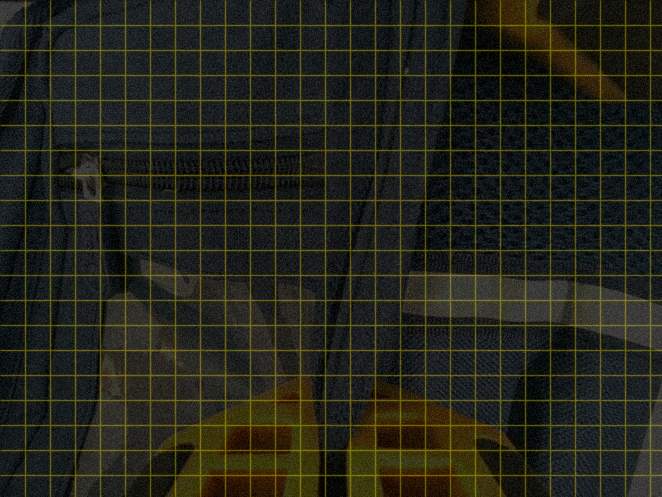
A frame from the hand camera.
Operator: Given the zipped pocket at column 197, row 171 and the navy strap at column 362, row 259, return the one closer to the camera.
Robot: The navy strap
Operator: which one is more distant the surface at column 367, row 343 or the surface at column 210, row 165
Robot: The surface at column 210, row 165
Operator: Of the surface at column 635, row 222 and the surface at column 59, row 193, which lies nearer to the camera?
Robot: The surface at column 635, row 222
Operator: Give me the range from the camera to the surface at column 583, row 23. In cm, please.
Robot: Around 5.8 centimetres
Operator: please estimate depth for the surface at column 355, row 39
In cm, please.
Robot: Around 6.5 centimetres
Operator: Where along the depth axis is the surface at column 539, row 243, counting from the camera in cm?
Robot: Around 9.7 centimetres
